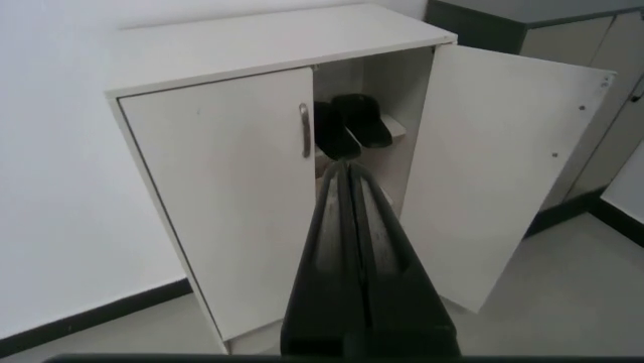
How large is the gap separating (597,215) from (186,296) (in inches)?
57.14

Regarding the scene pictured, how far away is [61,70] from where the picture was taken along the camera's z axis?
530 mm

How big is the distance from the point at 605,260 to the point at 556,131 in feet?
2.915

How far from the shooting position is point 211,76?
0.360m

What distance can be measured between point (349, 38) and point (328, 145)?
0.594 ft

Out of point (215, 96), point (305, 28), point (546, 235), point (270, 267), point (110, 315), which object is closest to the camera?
point (215, 96)

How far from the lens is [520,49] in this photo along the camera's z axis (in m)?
0.547

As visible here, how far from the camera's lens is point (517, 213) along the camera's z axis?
558mm

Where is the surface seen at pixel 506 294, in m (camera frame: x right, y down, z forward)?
(0.541, 0.318, 0.952)

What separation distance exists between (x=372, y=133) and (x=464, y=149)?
16.1 centimetres

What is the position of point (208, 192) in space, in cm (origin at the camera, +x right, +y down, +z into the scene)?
(-15.1, 0.9, 44.9)

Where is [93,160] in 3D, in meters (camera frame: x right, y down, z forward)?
(-0.433, -0.046, 0.628)

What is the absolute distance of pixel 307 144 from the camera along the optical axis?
0.463 m

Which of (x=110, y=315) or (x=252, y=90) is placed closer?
(x=252, y=90)

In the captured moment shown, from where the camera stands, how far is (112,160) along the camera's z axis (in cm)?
64.2

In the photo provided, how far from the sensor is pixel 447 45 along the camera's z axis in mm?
475

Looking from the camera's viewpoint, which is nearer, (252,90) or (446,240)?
(252,90)

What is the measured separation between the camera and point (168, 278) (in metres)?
0.879

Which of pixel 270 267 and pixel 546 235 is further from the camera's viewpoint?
pixel 546 235

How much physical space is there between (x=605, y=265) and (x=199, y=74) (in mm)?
1290

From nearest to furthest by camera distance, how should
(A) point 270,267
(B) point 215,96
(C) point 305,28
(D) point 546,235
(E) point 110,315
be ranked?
(B) point 215,96 < (C) point 305,28 < (A) point 270,267 < (E) point 110,315 < (D) point 546,235

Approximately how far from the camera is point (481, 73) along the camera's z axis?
470 mm

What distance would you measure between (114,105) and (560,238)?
4.257 feet
